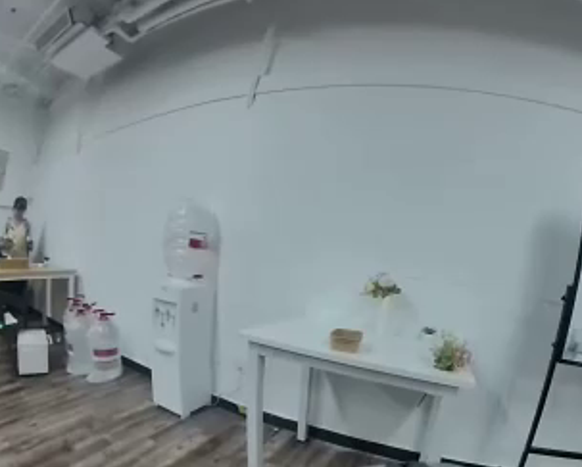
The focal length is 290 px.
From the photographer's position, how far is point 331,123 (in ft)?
5.85

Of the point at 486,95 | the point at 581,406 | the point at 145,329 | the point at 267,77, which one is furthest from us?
the point at 145,329

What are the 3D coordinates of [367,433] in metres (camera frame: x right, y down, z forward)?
(0.371, 1.136, 1.365)

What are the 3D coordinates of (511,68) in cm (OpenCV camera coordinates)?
(112.1, -105.7, 133.2)

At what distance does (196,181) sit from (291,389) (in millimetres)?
1555

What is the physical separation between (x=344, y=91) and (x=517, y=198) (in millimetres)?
1187

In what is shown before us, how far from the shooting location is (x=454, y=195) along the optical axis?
135.7 cm

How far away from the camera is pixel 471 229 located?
128.1 centimetres

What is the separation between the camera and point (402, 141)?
1.55 meters

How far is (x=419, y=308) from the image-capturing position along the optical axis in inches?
52.62

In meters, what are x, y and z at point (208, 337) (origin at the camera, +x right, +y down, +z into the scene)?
(-0.577, 0.653, 1.940)

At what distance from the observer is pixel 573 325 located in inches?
28.74

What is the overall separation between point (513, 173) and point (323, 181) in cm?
103.7

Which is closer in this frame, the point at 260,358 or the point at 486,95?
the point at 260,358

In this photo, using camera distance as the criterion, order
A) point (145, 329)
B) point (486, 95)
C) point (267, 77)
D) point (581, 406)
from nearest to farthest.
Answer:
point (581, 406) → point (486, 95) → point (267, 77) → point (145, 329)

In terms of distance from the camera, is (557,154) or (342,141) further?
(342,141)

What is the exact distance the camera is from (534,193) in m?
1.15

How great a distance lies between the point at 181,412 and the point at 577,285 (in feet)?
7.52

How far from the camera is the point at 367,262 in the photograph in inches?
59.78

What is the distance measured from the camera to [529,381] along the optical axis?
97.2cm

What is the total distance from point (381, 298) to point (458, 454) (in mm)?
1005

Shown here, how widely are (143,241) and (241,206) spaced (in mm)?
1014

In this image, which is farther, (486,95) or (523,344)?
(486,95)
